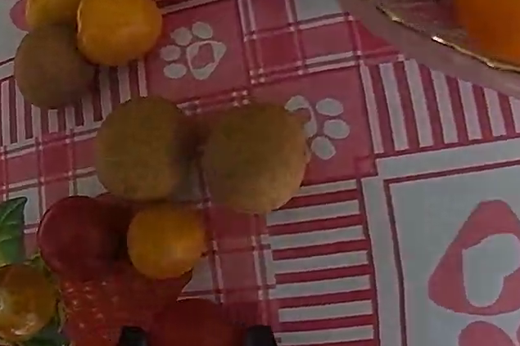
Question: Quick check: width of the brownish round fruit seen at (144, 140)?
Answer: 25 mm

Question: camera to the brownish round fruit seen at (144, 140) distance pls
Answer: 120 mm

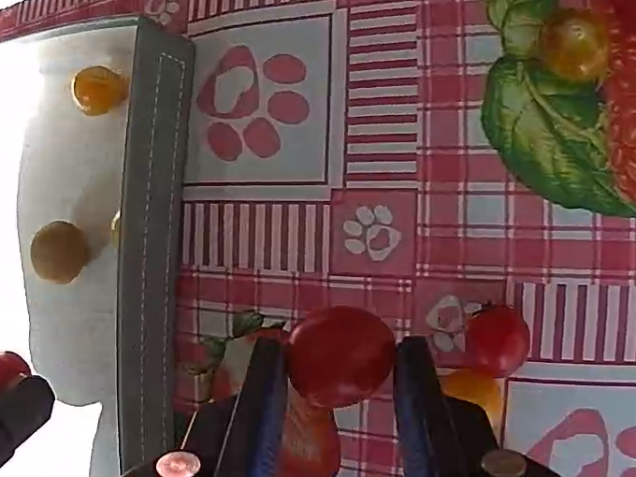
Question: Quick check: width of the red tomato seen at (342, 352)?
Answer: 23 mm

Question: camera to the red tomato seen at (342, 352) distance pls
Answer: 116 mm

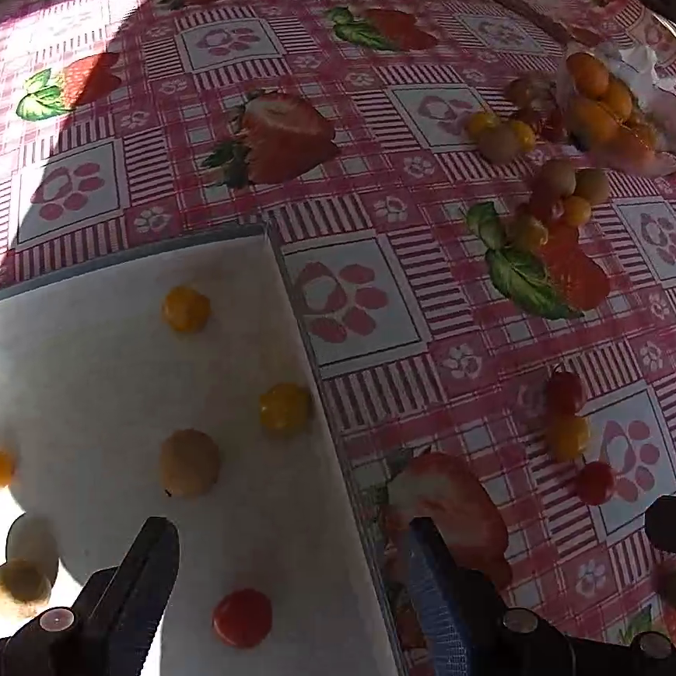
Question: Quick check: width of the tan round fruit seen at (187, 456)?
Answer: 23 mm

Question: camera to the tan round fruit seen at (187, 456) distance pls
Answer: 179 mm

